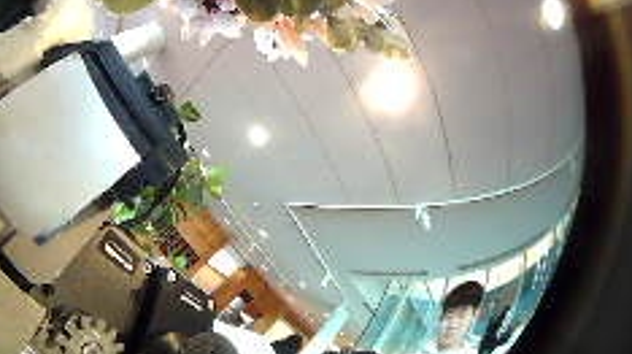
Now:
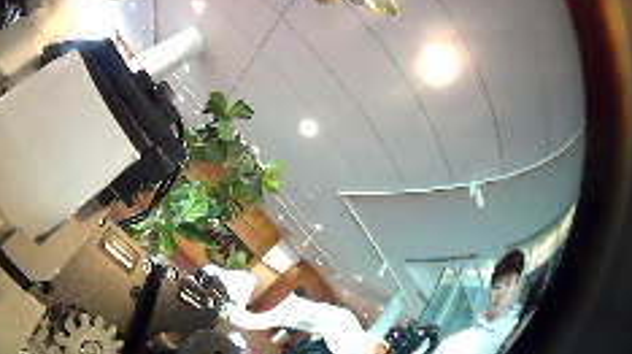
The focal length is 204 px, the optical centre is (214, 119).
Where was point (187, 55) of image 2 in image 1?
[146, 50]
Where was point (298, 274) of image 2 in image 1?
[244, 278]
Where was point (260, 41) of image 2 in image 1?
[219, 45]
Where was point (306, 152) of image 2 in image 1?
[254, 160]
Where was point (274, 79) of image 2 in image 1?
[229, 85]
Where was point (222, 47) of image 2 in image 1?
[181, 46]
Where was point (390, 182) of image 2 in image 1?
[337, 196]
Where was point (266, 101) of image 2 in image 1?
[219, 106]
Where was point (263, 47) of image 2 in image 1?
[221, 51]
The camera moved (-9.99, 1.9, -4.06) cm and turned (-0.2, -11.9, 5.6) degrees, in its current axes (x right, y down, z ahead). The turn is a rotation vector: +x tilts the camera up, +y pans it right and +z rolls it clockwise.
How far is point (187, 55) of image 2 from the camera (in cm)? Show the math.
Same point in image 1: (146, 50)
Lens distortion: small
Corrected for the turn = (146, 50) rotated by (0.2, 11.9, -5.6) degrees = (184, 57)
Shift in x = 184 - 187 = -3 px, too small to triangulate
Depth ~ 381.3 cm
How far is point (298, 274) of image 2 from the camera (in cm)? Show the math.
Same point in image 1: (244, 278)
Lens distortion: too large to triangulate
Depth ~ 561.5 cm
